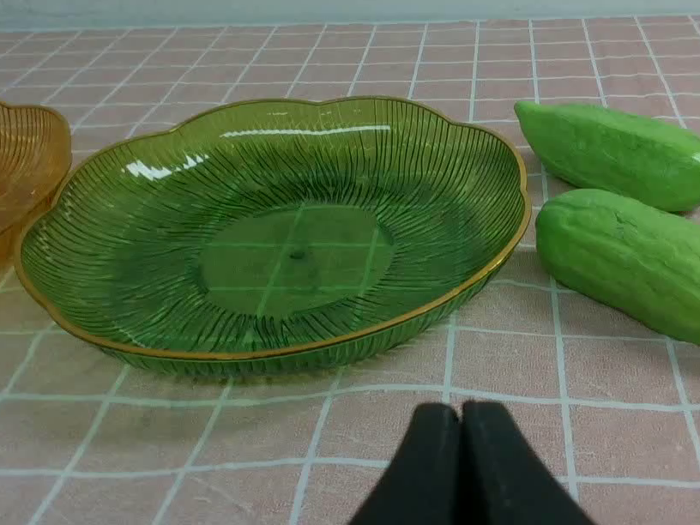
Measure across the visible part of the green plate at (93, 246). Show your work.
True size ≈ 23.5 cm
Edges: (17, 263), (531, 209)
Size in the image = √((531 - 17)² + (263 - 209)²) = 517 px
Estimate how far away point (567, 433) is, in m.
0.305
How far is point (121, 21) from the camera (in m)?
0.769
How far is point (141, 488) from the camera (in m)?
0.290
